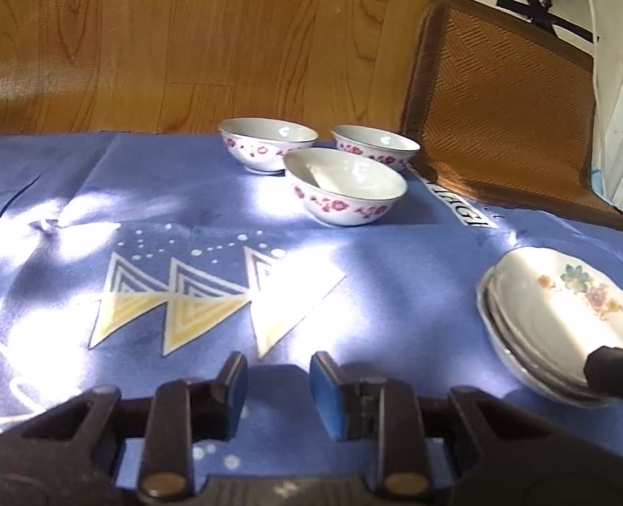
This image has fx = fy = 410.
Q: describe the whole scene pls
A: A black two-fingered gripper faces a table covered with a blue cloth that has white and yellow triangle patterns. Three white bowls with reddish flowers are grouped toward the back, and a stack of flower-decorated dishes is on the right. Bright patches of light fall on the cloth, with a wood-grain surface and a brown woven chair beyond it.
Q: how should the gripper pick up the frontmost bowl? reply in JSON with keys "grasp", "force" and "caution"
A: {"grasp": "pinch the rim with one finger inside and one outside", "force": "gentle but firm", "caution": "looks breakable and smooth, so lift slowly and avoid knocking the bowls behind it"}
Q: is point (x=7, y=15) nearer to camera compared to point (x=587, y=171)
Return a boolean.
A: true
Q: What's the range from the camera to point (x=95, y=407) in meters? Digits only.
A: 0.079
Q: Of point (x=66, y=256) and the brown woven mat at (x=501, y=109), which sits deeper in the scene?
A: brown woven mat at (x=501, y=109)
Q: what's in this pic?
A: Three floral bowls and a stack of dishes sit on a blue-covered table, with a black gripper in the foreground and a brown woven chair behind.
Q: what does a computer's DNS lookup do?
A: Turns domain names into IP addresses
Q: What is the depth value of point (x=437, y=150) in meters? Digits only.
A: 0.522
